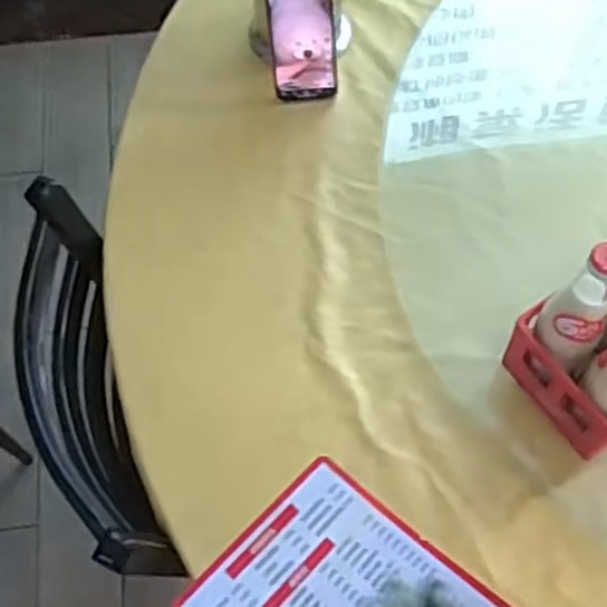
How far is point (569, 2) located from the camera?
2.191 metres

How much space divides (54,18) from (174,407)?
1.458 meters

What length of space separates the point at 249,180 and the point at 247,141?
0.056 metres

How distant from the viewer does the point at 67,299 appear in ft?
2.925

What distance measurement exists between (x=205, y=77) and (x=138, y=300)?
0.305 meters

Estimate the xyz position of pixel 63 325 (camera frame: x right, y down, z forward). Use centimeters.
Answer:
(-25.8, 2.4, 88.1)

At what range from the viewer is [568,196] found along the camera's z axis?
2.884ft

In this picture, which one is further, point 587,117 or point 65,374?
point 587,117

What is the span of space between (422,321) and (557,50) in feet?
5.859

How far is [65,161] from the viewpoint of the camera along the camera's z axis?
187.6 centimetres

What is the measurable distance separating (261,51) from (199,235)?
0.267 m

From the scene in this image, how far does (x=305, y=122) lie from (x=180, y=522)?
47.9 cm

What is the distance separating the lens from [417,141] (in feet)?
8.856

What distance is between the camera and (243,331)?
2.778 feet

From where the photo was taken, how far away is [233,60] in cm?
99.5

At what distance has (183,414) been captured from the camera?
2.675 ft

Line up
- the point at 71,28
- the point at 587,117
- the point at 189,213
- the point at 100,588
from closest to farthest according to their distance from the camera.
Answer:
the point at 189,213 < the point at 100,588 < the point at 71,28 < the point at 587,117

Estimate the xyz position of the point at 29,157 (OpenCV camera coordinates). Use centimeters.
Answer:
(-62.3, -33.2, 188.1)

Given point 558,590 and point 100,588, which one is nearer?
point 558,590

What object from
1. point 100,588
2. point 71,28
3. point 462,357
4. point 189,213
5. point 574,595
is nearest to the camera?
point 574,595

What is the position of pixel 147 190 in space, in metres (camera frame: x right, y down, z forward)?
(-0.173, -0.126, 0.908)

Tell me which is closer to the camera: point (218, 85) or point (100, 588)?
point (218, 85)

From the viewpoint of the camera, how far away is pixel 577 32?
2.239 m
